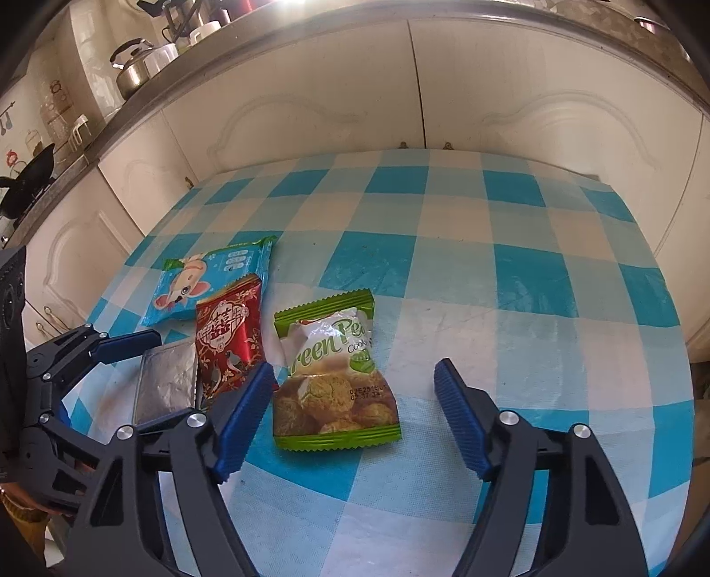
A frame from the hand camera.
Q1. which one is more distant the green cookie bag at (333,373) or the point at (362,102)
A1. the point at (362,102)

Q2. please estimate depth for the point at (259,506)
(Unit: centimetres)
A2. ~9.6 centimetres

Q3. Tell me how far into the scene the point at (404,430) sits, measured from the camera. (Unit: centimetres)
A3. ~11.2 centimetres

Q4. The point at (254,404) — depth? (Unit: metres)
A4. ~0.091 metres

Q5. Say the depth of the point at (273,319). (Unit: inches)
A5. ~6.6 inches

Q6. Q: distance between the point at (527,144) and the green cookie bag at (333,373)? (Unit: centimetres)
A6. ~30.9 centimetres

